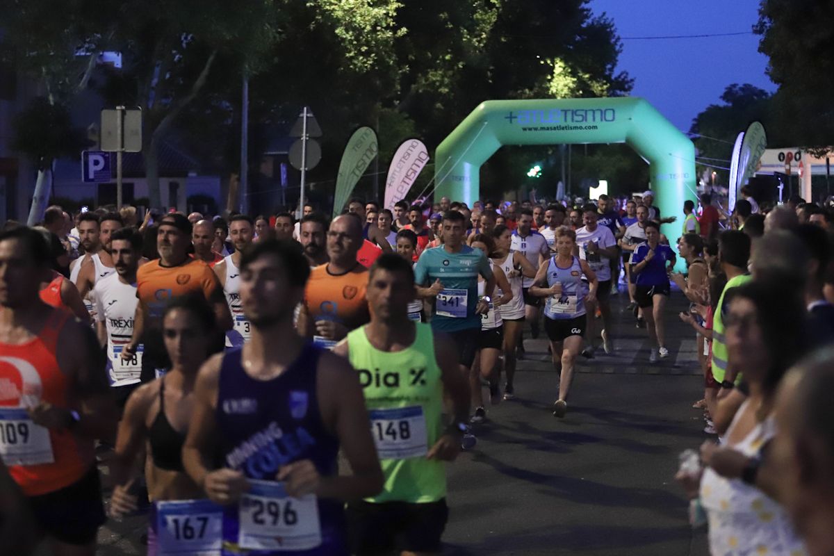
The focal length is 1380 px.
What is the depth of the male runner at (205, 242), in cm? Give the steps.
Opposite edges: (200, 219), (211, 265)
True size ≈ 35.0 cm
Size in the image = √((211 - 200)² + (265 - 219)²) = 47 px
Distance from the camera = focal length × true size / size in the image = 1380 × 35.0 / 47 = 1027.7 cm
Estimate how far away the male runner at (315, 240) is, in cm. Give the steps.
Opposite edges: (313, 213), (313, 267)
True size ≈ 35.9 cm
Size in the image = 267 - 213 = 54 px
Distance from the camera = focal length × true size / size in the image = 1380 × 35.9 / 54 = 917.4 cm
